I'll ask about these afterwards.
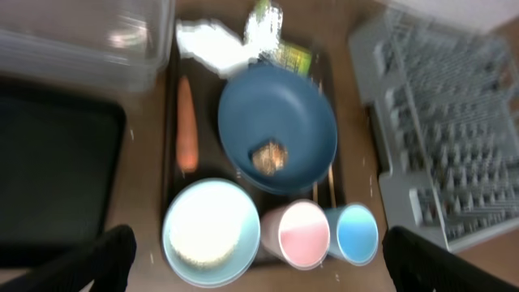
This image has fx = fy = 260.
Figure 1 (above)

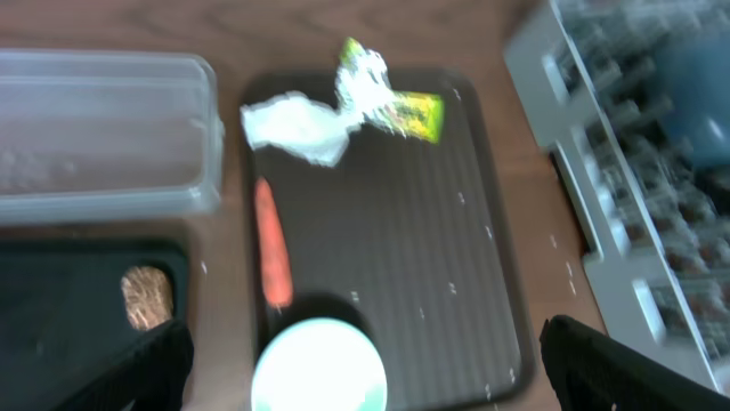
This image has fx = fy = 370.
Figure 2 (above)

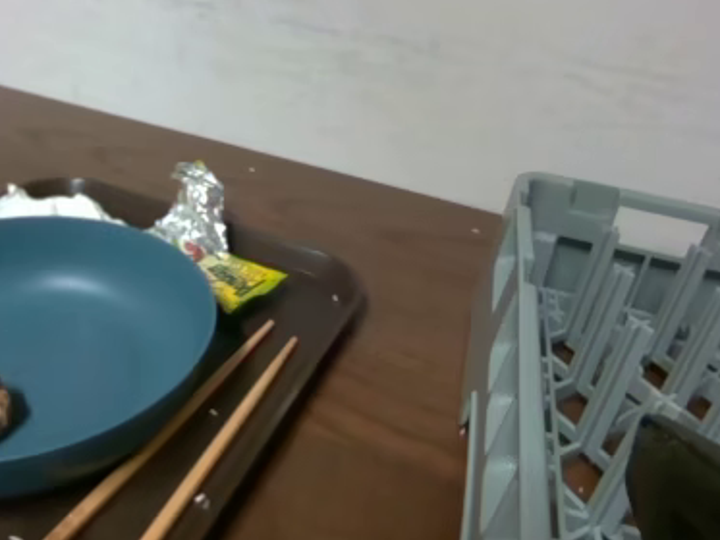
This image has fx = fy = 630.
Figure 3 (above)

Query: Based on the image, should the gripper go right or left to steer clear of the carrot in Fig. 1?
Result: Right
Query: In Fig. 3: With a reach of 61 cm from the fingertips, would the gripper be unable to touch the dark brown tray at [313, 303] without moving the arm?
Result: No
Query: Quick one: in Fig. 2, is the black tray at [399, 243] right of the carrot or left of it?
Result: Right
